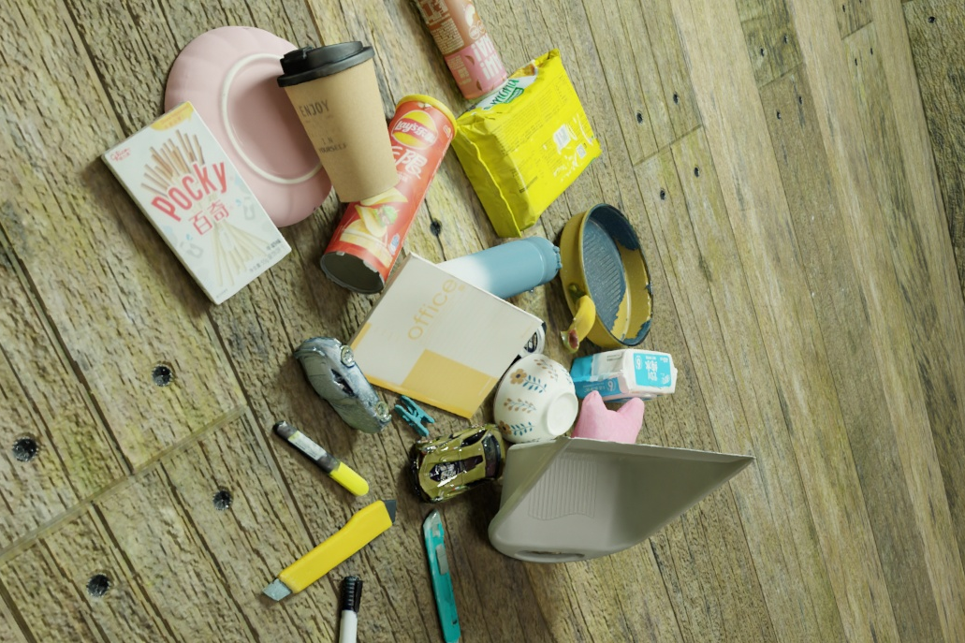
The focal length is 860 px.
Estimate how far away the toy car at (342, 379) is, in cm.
84.0
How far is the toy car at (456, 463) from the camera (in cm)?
96.3
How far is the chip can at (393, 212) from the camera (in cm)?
89.3
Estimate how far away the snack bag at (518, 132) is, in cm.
107.2
